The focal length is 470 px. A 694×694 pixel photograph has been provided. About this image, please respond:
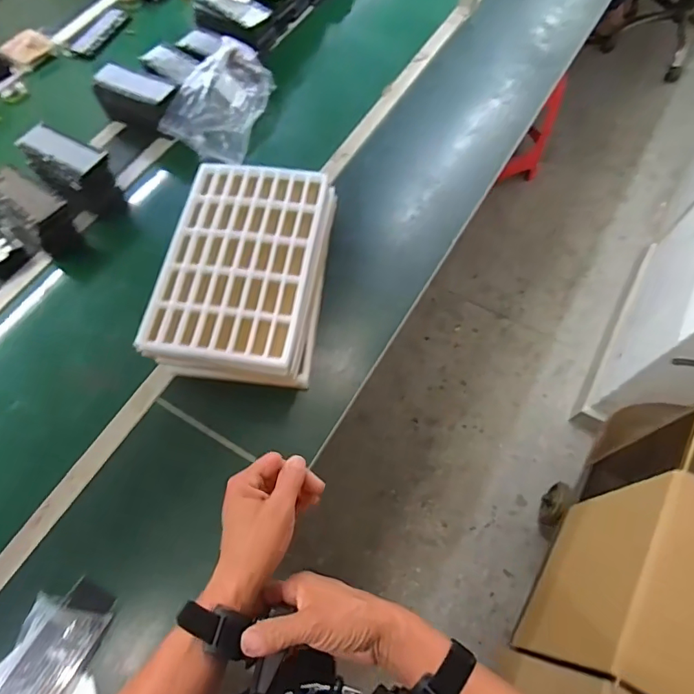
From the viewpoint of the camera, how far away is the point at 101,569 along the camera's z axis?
0.658 m

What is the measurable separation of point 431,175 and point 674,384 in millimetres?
775

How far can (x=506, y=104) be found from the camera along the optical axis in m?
1.198

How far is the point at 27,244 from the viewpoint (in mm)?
886

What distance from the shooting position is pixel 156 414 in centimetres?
76.4

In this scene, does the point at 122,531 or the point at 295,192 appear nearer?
the point at 122,531

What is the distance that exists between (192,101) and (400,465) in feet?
3.729

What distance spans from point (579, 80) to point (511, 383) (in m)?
1.416

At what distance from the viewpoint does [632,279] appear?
5.708 ft

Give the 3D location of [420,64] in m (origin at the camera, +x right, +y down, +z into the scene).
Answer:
(0.168, -0.678, 1.225)

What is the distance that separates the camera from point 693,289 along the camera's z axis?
1221 millimetres

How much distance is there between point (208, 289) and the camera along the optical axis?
78.6 cm

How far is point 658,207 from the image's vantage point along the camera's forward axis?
6.202 ft

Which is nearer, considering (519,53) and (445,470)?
(519,53)

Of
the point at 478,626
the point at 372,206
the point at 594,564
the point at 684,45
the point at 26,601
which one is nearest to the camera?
the point at 26,601

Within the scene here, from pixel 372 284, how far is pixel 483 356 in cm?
83.9

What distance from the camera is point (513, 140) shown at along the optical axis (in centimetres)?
113.8

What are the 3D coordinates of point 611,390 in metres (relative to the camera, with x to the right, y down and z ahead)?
(0.749, 0.134, 1.424)

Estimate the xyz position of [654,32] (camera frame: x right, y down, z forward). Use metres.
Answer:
(1.263, -1.297, 2.217)

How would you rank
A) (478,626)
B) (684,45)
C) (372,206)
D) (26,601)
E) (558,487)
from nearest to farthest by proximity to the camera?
1. (26,601)
2. (372,206)
3. (478,626)
4. (558,487)
5. (684,45)

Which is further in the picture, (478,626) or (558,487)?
(558,487)

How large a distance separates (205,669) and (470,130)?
3.882 feet

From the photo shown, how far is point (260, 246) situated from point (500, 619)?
1.175 m
